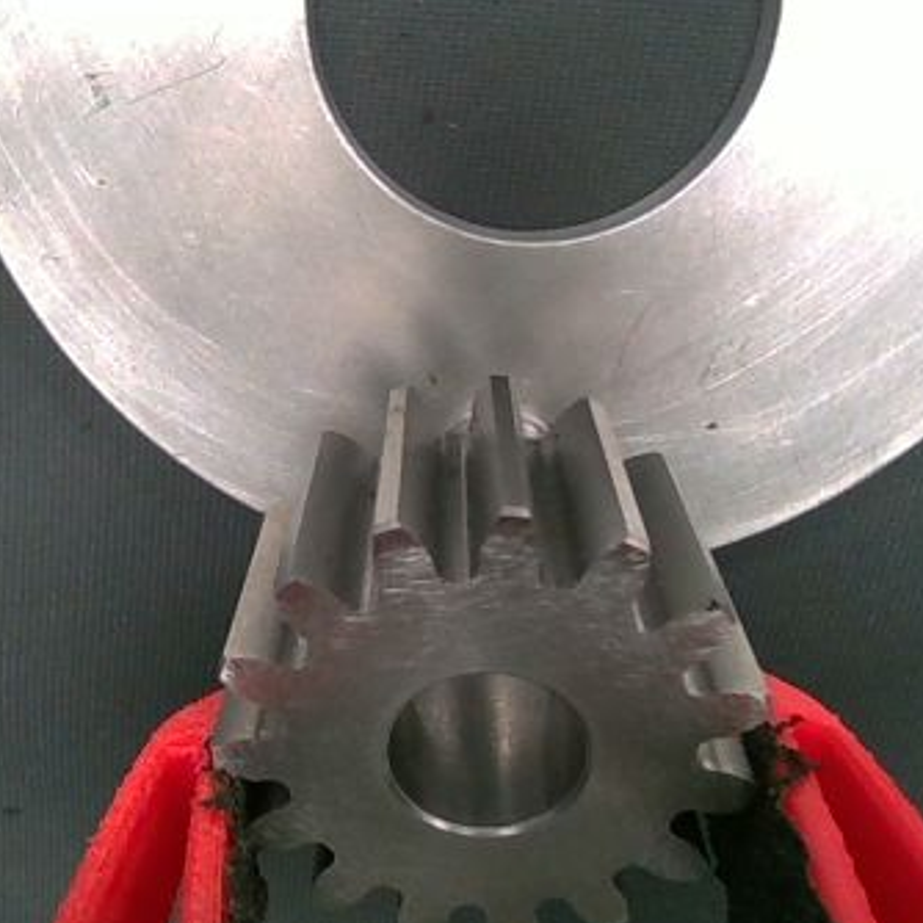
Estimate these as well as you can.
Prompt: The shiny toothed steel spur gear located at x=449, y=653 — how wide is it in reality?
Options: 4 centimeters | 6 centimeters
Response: 4 centimeters

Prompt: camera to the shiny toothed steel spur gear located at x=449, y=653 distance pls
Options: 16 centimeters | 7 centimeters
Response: 7 centimeters

